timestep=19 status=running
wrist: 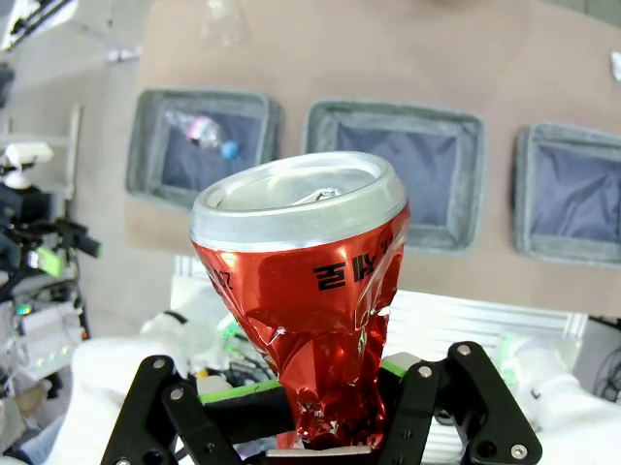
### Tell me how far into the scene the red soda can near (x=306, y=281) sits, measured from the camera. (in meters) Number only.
0.087

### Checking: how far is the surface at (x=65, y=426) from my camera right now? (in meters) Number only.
0.425

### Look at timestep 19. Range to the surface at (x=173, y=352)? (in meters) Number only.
0.548

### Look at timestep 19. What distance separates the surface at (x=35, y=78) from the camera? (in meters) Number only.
1.953

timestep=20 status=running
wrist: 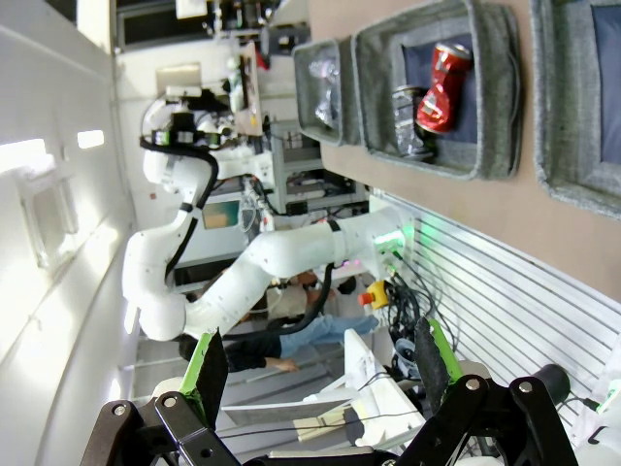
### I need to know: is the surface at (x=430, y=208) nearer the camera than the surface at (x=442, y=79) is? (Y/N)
N

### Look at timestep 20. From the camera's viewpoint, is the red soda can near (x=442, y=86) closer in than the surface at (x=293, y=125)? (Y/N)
Y

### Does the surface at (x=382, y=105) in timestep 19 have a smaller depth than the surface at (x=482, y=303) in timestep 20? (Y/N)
Y

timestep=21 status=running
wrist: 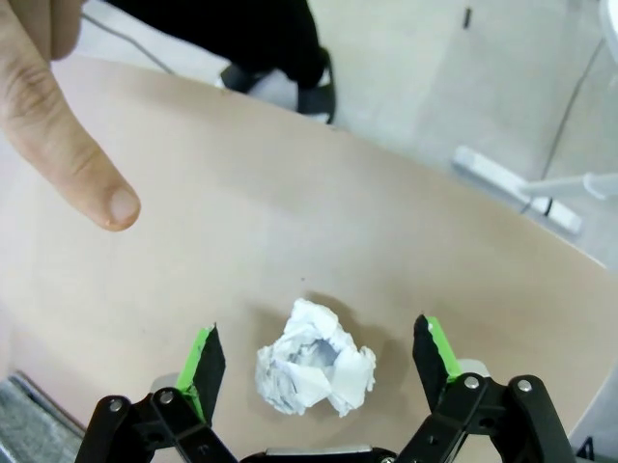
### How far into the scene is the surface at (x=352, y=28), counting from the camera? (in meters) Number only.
0.968

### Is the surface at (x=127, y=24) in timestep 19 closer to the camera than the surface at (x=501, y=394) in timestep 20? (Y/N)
N

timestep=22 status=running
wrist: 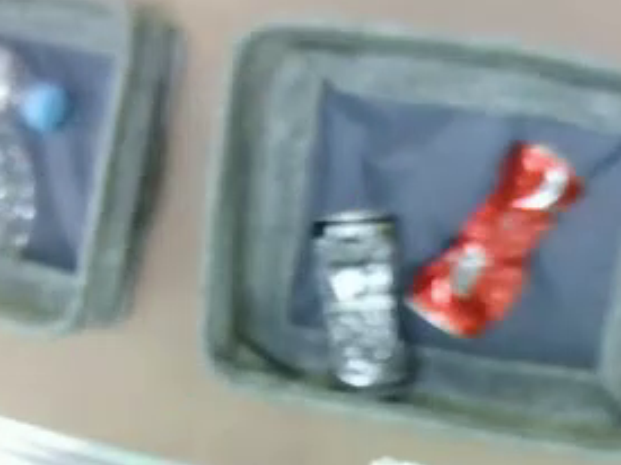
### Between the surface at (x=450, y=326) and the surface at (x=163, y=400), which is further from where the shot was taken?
surface at (x=163, y=400)

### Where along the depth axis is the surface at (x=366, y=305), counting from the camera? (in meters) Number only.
0.496

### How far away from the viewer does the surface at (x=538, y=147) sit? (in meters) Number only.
0.468

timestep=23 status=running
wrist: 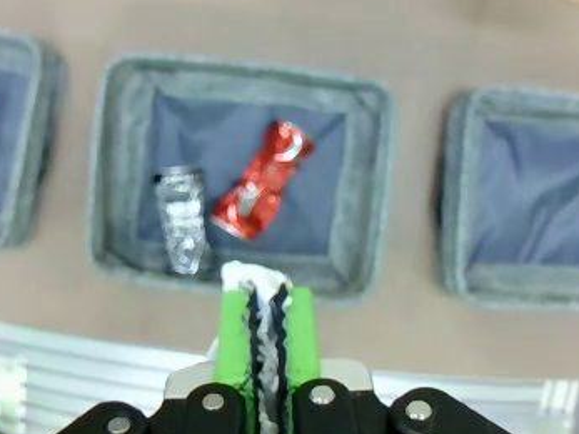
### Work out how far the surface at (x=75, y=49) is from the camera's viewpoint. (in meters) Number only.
0.626

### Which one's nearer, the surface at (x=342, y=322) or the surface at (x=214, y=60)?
surface at (x=214, y=60)

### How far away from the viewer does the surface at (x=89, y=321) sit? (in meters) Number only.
0.656

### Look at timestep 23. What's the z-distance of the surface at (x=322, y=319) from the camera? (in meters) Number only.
0.668

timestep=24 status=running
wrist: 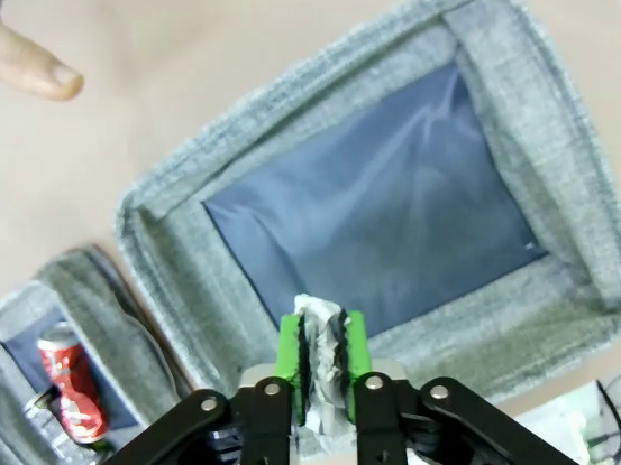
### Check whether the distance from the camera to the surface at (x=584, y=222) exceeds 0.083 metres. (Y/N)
Y

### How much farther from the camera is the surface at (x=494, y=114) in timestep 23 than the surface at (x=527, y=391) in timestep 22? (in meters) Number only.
0.118

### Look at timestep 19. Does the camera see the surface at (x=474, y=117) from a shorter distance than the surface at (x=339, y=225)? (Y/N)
N

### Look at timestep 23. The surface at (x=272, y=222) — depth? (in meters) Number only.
0.648

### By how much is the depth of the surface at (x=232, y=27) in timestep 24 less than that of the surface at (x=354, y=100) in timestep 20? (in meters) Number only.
0.371

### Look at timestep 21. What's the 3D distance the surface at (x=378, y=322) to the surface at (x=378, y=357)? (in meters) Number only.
0.018

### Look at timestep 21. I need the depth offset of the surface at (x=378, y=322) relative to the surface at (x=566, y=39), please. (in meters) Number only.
-0.665

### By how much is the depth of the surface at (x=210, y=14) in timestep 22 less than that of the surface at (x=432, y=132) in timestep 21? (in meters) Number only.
0.393

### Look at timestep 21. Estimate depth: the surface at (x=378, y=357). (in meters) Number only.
0.164

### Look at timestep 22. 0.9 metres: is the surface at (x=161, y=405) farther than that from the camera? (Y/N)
N

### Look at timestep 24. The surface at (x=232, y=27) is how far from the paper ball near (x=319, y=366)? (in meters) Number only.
0.248

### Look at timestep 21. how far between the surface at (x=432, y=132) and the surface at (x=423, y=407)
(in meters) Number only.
0.944

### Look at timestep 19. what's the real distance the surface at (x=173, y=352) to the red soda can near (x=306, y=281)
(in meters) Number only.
0.543

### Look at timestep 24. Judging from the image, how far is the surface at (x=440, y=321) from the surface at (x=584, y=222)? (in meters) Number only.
0.135

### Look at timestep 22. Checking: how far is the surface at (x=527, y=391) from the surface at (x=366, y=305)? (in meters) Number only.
0.123

